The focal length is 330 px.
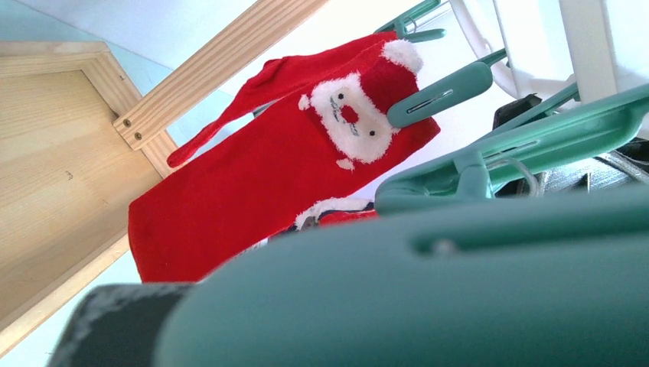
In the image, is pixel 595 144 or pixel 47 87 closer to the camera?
pixel 595 144

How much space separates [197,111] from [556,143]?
66.5cm

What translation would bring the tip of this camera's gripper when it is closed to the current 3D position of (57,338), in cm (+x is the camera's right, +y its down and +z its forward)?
(-25.0, 12.6, 15.6)

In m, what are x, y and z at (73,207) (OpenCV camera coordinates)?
(-0.280, 0.025, 0.361)

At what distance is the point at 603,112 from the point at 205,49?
400 millimetres

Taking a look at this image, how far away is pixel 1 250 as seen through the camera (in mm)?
292

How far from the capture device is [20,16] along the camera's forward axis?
41.0 cm

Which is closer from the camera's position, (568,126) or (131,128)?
(568,126)

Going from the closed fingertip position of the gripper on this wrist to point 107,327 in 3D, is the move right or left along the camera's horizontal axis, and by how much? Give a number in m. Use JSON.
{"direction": "left", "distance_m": 0.020}

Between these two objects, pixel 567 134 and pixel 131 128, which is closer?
pixel 567 134

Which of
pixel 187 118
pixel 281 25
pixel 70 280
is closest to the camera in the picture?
pixel 70 280

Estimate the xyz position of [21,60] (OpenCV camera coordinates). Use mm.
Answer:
(-321, -132, 345)

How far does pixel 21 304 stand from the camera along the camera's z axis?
28.7 cm

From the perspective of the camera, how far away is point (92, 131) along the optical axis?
1.390 feet

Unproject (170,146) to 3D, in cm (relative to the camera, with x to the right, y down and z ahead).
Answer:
(-22.9, -5.6, 48.1)

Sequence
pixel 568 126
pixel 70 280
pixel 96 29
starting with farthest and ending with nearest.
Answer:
pixel 96 29 → pixel 70 280 → pixel 568 126

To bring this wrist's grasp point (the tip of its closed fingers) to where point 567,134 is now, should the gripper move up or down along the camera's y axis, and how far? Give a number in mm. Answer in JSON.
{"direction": "up", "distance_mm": 35}

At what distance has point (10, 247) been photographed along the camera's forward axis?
11.72 inches

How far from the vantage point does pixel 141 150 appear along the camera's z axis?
0.482 metres

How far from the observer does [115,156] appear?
1.438 feet

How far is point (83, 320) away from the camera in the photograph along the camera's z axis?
3.2 cm

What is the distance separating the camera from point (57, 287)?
276 mm

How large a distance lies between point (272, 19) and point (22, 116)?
293mm

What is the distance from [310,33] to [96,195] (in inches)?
20.53

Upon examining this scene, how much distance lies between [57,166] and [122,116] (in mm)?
116

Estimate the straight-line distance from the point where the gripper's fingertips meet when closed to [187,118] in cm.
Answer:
56.7

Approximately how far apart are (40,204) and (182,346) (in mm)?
413
